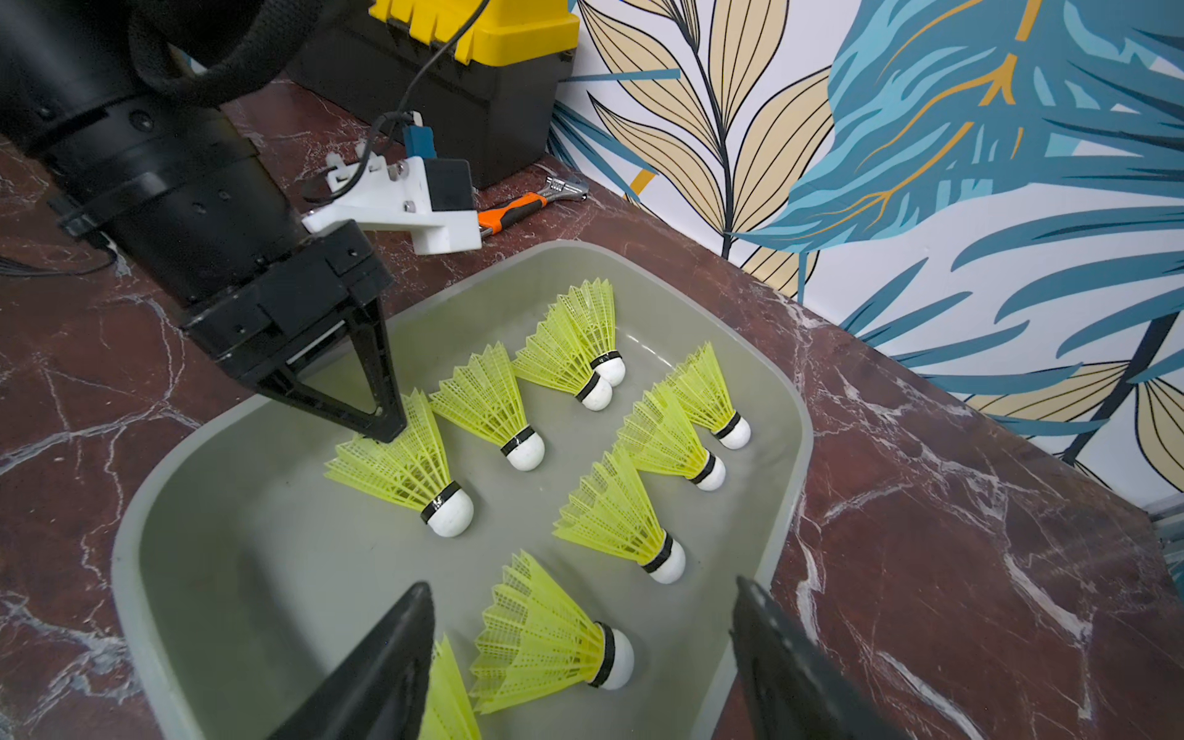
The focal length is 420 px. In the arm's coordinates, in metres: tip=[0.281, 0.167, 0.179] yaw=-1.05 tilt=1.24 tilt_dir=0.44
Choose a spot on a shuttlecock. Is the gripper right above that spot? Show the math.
Shuttlecock: at (551, 634)
Going straight down, the gripper lands at: (514, 692)
Gap right in the image ~ 0.014 m
Gap up in the image ~ 0.021 m
Image right, in the arm's axes = (cos(yaw), sin(yaw)) = (cos(-1.05), sin(-1.05)) = (0.498, -0.867)
Image up, in the arm's axes = (-sin(yaw), cos(yaw)) = (0.867, 0.498)
Move = gap right * image right + gap up * image up = 0.014 * (0.498, -0.867) + 0.021 * (0.867, 0.498) = (0.025, -0.002) m
Target = tip + move = (0.281, 0.167) + (0.025, -0.002) = (0.306, 0.165) m
Length of the move = sqrt(0.025**2 + (-0.002)**2) = 0.025 m
Lined up (within 0.02 m)? 0.025 >= 0.02, so no
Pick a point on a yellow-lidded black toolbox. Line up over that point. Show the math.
Yellow-lidded black toolbox: at (486, 37)
Going straight down, the gripper lands at: (514, 692)
Gap right in the image ~ -0.095 m
Gap up in the image ~ 0.428 m
Image right, in the arm's axes = (cos(yaw), sin(yaw)) = (cos(-1.05), sin(-1.05)) = (0.498, -0.867)
Image up, in the arm's axes = (-sin(yaw), cos(yaw)) = (0.867, 0.498)
Move = gap right * image right + gap up * image up = -0.095 * (0.498, -0.867) + 0.428 * (0.867, 0.498) = (0.324, 0.296) m
Target = tip + move = (0.281, 0.167) + (0.324, 0.296) = (0.605, 0.463) m
Length of the move = sqrt(0.324**2 + 0.296**2) = 0.439 m
Already lined up (within 0.02 m)? 0.439 >= 0.02, so no
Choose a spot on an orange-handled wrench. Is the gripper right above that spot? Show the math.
Orange-handled wrench: at (515, 208)
Going straight down, the gripper lands at: (514, 692)
Gap right in the image ~ -0.048 m
Gap up in the image ~ 0.413 m
Image right, in the arm's axes = (cos(yaw), sin(yaw)) = (cos(-1.05), sin(-1.05)) = (0.498, -0.867)
Image up, in the arm's axes = (-sin(yaw), cos(yaw)) = (0.867, 0.498)
Move = gap right * image right + gap up * image up = -0.048 * (0.498, -0.867) + 0.413 * (0.867, 0.498) = (0.334, 0.247) m
Target = tip + move = (0.281, 0.167) + (0.334, 0.247) = (0.615, 0.414) m
Length of the move = sqrt(0.334**2 + 0.247**2) = 0.415 m
Lined up (within 0.02 m)? 0.415 >= 0.02, so no
